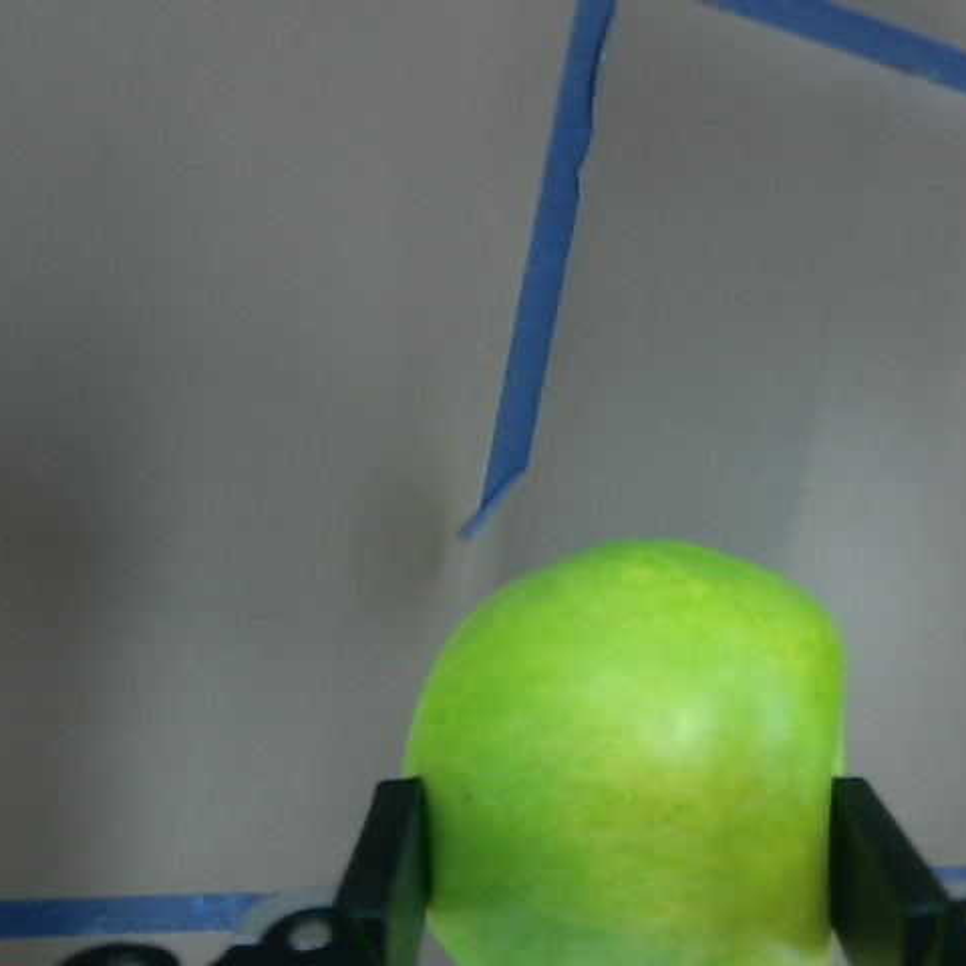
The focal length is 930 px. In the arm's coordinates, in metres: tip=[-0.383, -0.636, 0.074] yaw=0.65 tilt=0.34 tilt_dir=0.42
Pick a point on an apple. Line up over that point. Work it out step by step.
Apple: at (624, 743)
Spot straight below the gripper: (619, 821)
Offset right in the picture ≈ -0.006 m
Offset up in the picture ≈ 0.023 m
Picture right, in the arm's axes = (cos(yaw), sin(yaw)) = (cos(0.65), sin(0.65)) = (0.796, 0.605)
Picture up, in the arm's axes = (-sin(yaw), cos(yaw)) = (-0.605, 0.796)
Move = offset right * picture right + offset up * picture up = -0.006 * (0.796, 0.605) + 0.023 * (-0.605, 0.796) = (-0.019, 0.015) m
New position = tip + move = (-0.383, -0.636) + (-0.019, 0.015) = (-0.402, -0.621) m
Length of the move = sqrt((-0.019)^2 + 0.015^2) = 0.024 m
Lined up before moving (within 0.02 m)? 0.024 >= 0.02, so no
